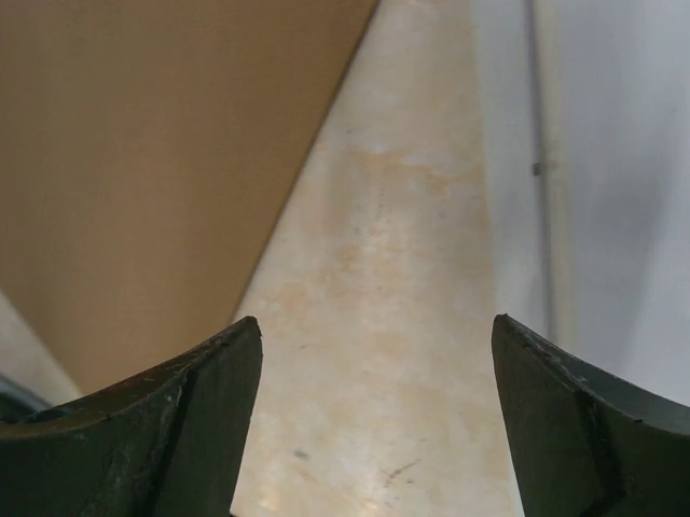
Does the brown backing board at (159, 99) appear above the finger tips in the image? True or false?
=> true
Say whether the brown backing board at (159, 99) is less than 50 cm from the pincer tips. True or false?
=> true
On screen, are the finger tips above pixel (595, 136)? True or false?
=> false
